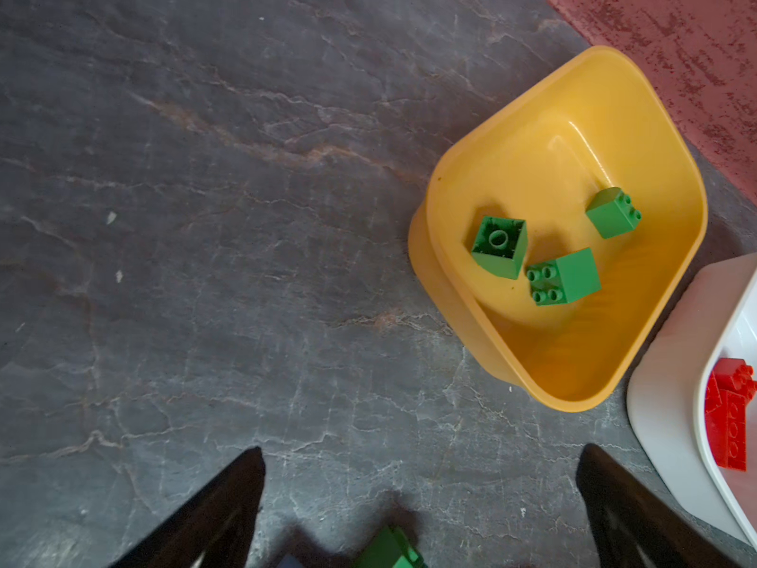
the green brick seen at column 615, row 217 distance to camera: 28 cm
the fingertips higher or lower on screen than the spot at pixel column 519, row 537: higher
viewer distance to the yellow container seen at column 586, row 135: 30 cm
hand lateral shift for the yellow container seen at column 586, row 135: right: 16 cm
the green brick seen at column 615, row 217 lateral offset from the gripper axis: right: 17 cm
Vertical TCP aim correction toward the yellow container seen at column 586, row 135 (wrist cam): up
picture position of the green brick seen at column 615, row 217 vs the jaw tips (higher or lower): higher
